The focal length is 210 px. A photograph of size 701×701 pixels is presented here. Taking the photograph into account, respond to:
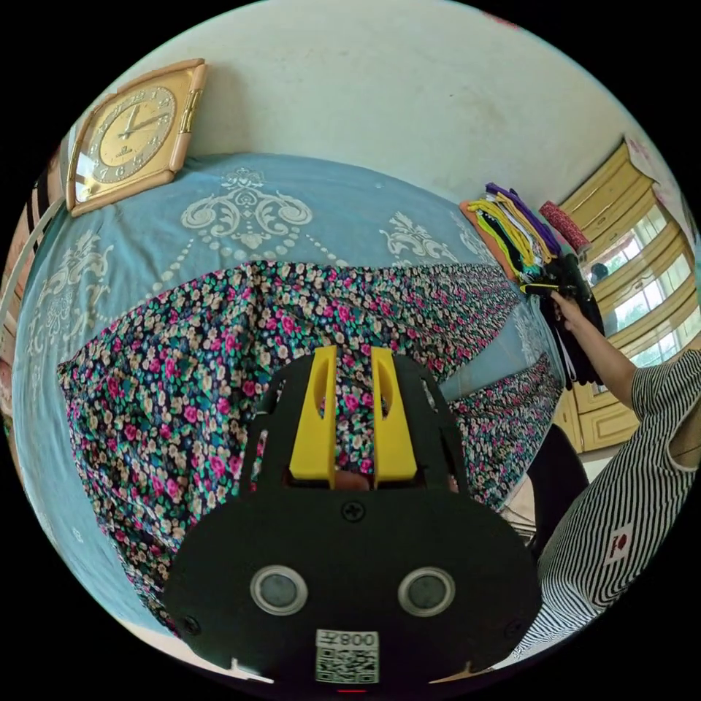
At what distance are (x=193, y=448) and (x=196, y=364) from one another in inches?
4.02

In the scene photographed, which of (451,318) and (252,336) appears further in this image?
(451,318)

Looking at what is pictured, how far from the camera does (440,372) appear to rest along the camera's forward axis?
362 millimetres

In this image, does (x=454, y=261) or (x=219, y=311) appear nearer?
(x=219, y=311)

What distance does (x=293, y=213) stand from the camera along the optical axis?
0.38 m

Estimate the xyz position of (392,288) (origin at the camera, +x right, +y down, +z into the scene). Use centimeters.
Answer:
(7.5, -13.1, 38.5)

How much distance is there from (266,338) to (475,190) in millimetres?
1345

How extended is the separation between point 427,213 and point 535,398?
72.3 centimetres

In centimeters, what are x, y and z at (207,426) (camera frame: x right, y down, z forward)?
(-16.8, 8.0, 19.4)

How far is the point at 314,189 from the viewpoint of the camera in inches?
17.21

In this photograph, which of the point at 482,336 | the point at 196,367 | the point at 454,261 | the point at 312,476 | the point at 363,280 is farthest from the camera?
the point at 454,261

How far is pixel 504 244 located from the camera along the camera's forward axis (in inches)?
28.07

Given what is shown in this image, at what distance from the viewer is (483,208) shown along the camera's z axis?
72.9 centimetres

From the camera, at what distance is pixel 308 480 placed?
62mm

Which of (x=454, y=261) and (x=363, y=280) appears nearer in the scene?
(x=363, y=280)

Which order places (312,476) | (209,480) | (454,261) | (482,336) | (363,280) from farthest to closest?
(454,261)
(482,336)
(363,280)
(209,480)
(312,476)

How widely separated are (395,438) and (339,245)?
16.13 inches

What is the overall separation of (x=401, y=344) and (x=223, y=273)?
0.31 meters

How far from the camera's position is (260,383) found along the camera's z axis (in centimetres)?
24.2

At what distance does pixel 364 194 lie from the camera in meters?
0.51

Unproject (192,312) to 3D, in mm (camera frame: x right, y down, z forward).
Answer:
(-223, -59, 229)

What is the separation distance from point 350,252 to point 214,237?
27.0 centimetres

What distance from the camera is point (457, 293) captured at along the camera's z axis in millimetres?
480
